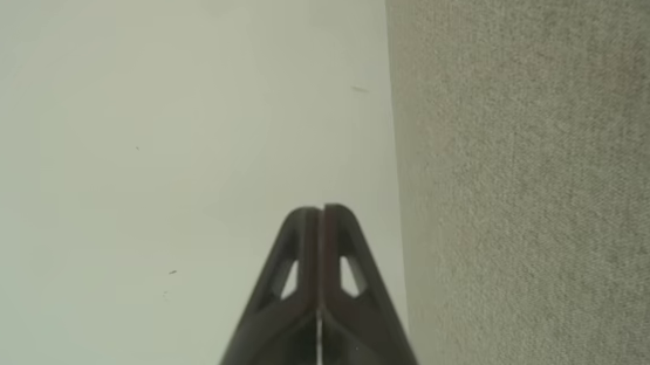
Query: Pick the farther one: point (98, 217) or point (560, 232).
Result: point (98, 217)
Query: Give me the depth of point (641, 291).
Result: Roughly 12.5 cm from the viewpoint.
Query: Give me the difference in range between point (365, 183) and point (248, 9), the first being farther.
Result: Close to 11.0 cm.
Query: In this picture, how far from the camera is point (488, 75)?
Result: 18.9 cm.
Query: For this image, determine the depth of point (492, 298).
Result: It's about 21.7 cm away.
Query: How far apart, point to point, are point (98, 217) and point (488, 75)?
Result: My estimate is 51.2 cm.
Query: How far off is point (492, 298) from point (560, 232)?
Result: Approximately 6.8 cm.
